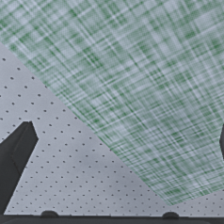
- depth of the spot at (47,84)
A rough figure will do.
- That's 224 mm.
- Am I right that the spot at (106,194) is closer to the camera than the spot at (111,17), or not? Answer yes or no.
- No.
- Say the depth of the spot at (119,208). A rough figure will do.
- Close to 330 mm.
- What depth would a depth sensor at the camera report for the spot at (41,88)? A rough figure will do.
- Estimated at 229 mm.
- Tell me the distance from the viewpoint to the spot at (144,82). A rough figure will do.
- I'd say 209 mm.
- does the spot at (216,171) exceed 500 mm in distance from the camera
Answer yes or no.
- No.
